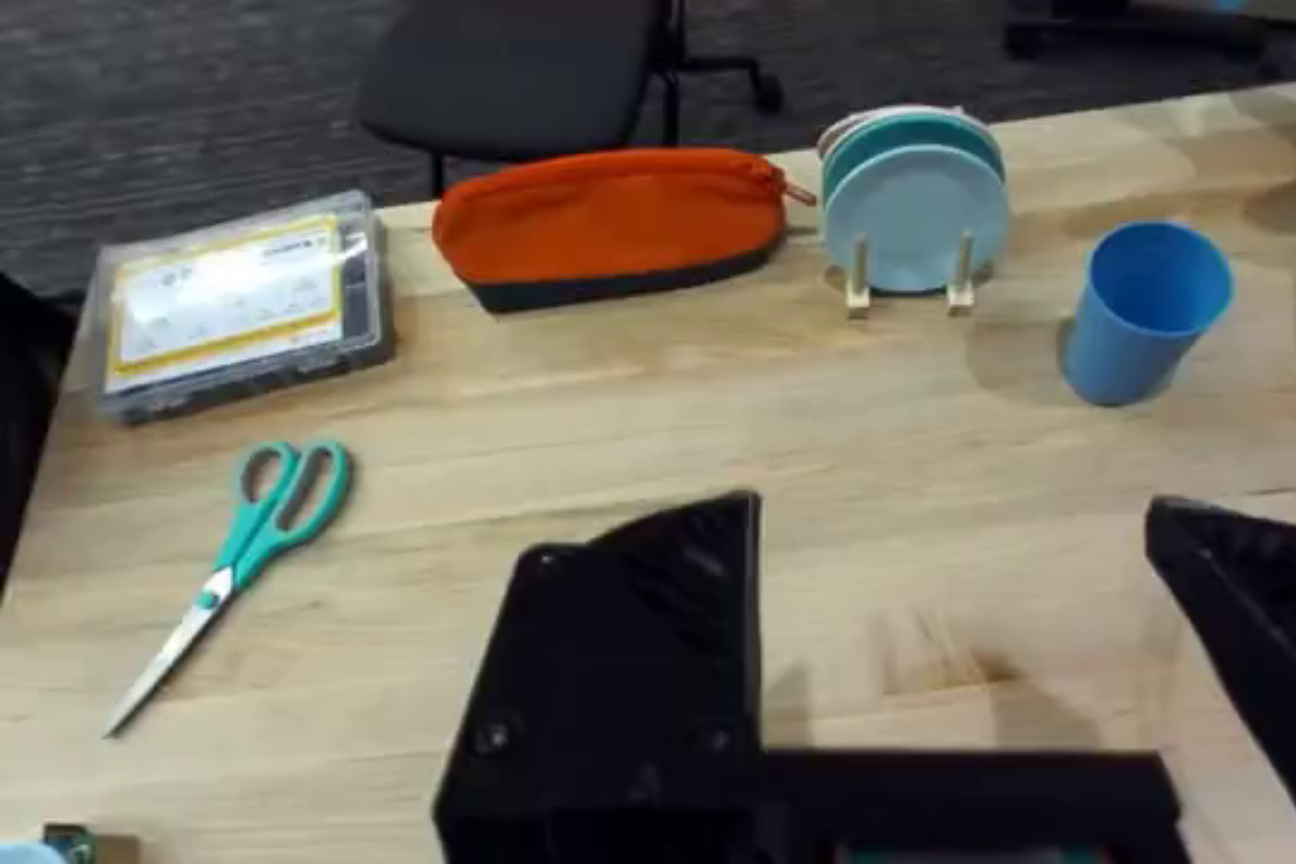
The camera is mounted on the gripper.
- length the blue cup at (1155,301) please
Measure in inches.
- 4.4 inches
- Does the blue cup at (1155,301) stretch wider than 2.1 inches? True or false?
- True
